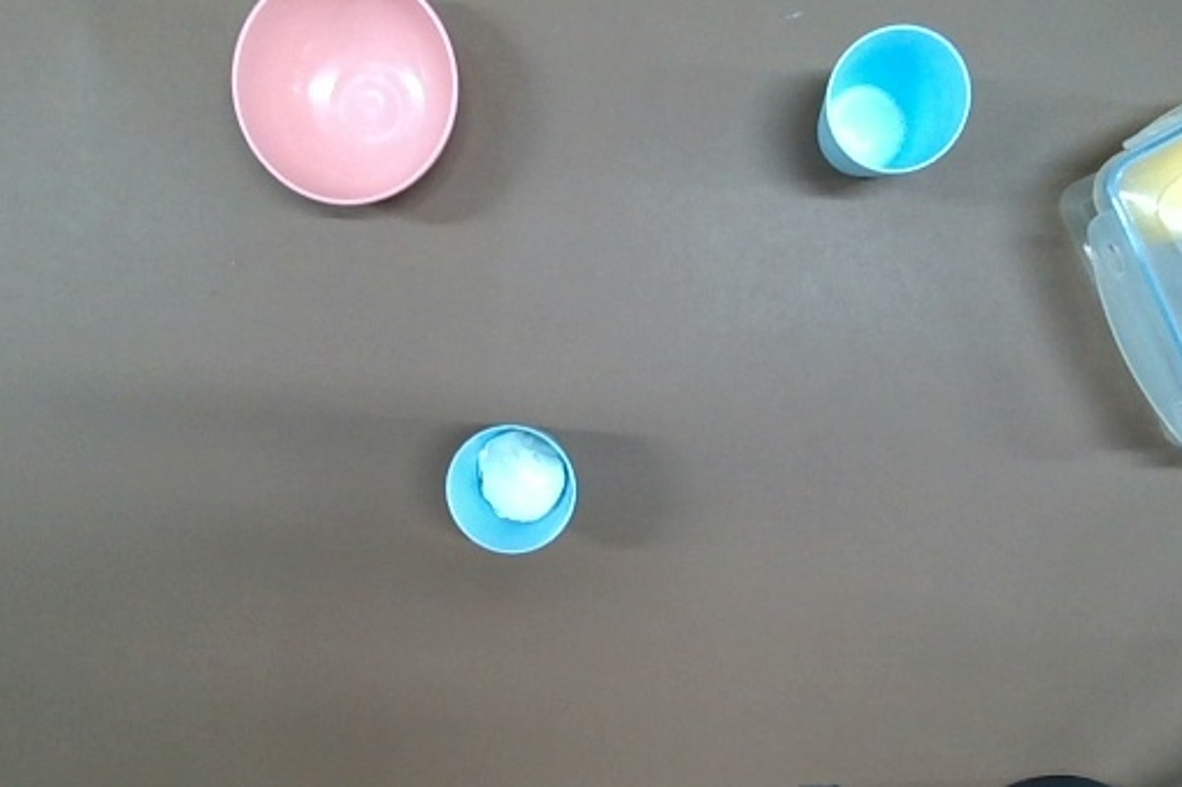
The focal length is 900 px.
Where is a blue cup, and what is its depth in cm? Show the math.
Location: (899, 91)
Opposite edges: (894, 26), (894, 172)
Span in the image = 172 - 26 = 146 px
True span ≈ 8.5 cm
Depth = focal length × true span / span in the image = 900 × 8.5 / 146 = 52.4 cm
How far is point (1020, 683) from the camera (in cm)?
61.4
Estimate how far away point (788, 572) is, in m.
0.610
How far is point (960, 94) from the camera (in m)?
0.480
